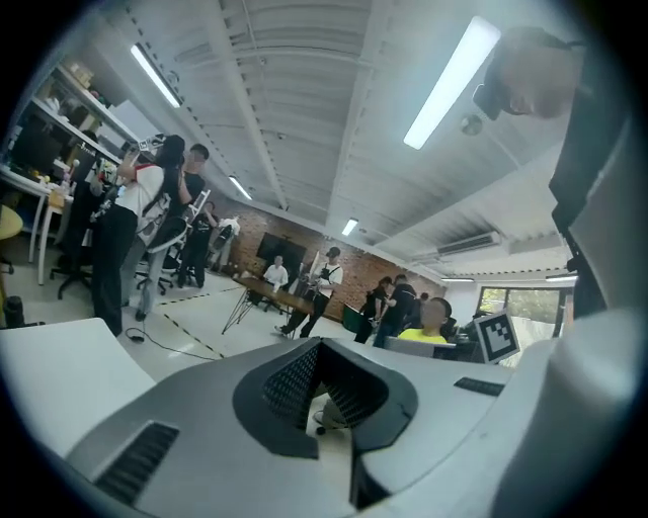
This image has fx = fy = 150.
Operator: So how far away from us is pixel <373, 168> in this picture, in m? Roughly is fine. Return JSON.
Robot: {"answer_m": 2.06}
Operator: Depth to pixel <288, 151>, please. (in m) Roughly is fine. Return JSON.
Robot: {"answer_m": 2.33}
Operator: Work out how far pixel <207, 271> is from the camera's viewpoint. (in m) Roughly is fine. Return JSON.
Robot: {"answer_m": 3.66}
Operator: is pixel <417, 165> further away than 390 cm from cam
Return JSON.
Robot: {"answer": false}
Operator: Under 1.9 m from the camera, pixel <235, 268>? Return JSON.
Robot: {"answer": false}
